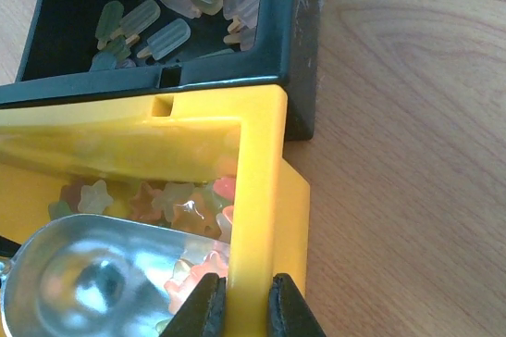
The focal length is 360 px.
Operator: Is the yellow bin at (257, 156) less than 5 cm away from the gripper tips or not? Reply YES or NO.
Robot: YES
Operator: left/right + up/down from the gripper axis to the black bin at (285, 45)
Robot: 1.0 cm right, 5.9 cm up
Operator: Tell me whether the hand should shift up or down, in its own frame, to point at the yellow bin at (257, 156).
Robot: Up
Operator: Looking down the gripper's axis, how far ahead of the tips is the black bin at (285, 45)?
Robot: Approximately 3.2 cm
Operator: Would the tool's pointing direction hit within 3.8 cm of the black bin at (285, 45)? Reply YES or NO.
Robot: NO
